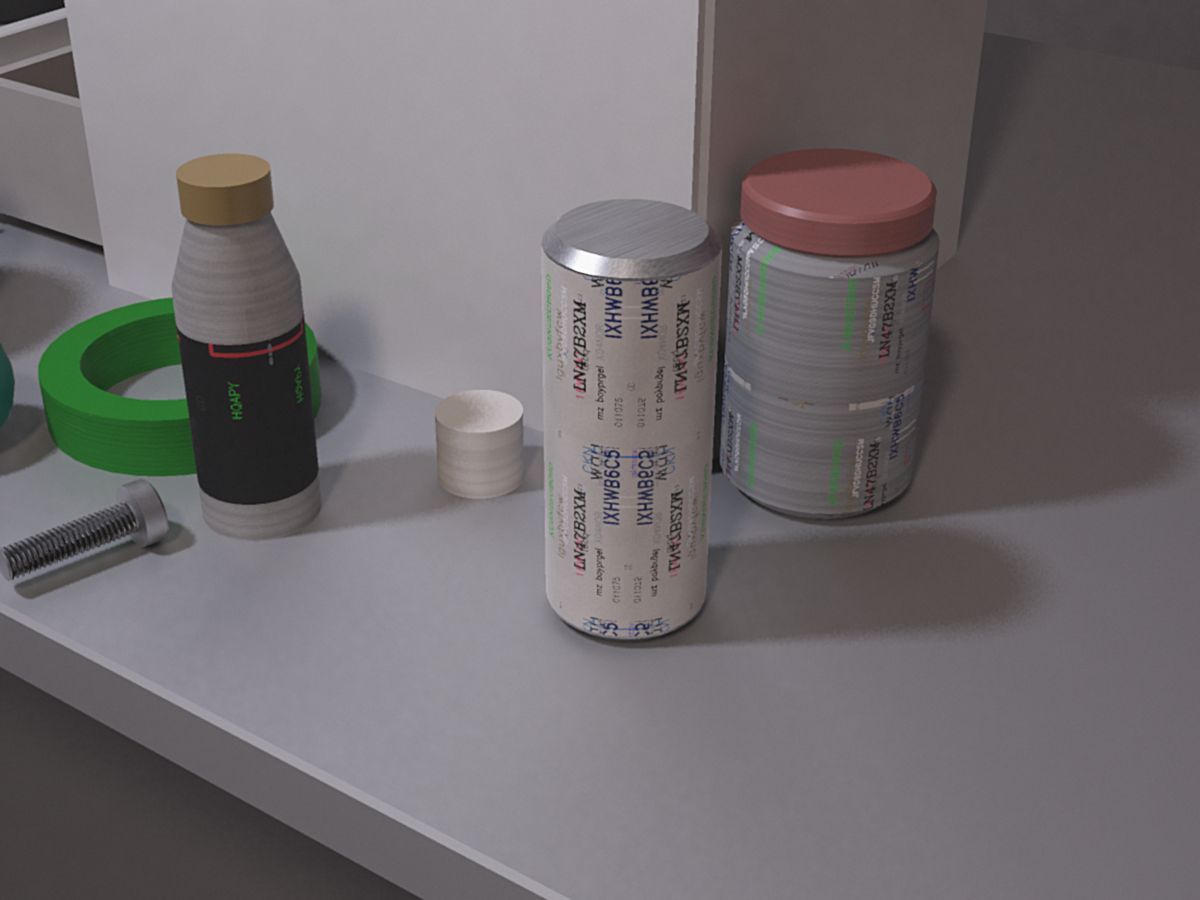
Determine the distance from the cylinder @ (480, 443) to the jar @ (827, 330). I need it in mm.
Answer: 132
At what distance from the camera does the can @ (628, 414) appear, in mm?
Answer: 488
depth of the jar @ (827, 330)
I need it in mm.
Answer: 554
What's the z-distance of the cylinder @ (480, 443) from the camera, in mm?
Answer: 597
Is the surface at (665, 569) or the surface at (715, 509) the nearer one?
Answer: surface at (665, 569)
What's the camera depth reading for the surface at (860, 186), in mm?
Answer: 559
